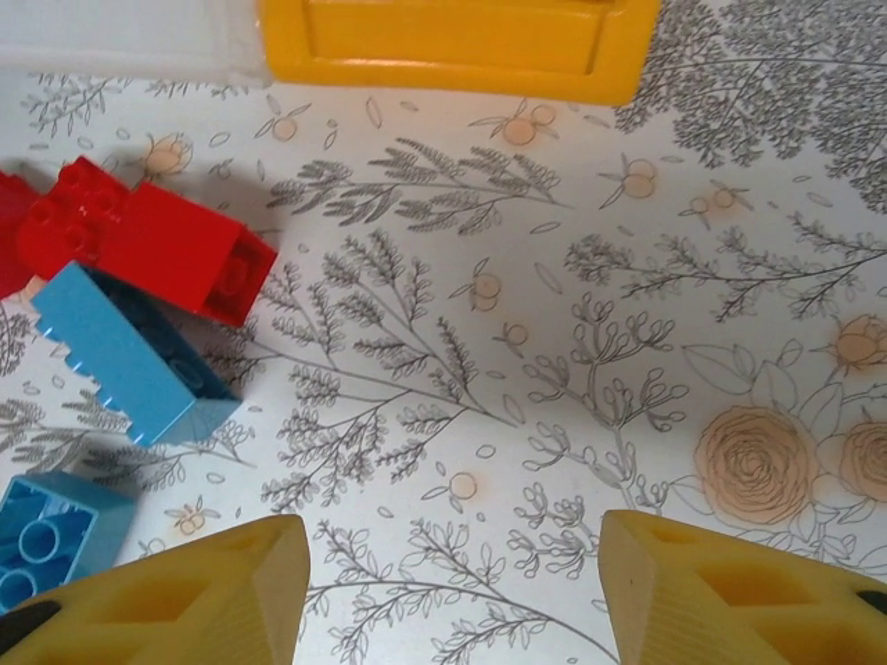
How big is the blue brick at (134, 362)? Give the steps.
Physical span ≈ 6.9 cm
Opposite edges: (56, 275), (202, 438)
Span in pixels = √((202 − 56)² + (438 − 275)²) = 219 px
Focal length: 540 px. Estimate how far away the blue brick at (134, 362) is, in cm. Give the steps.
Distance = focal length × physical span / span in pixels = 540 × 6.9 / 219 = 17.0 cm
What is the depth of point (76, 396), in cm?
19.6
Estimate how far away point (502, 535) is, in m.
0.180
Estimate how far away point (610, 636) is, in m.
0.173
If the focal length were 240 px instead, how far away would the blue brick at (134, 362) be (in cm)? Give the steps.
Distance = focal length × physical span / span in pixels = 240 × 6.9 / 219 = 7.6 cm
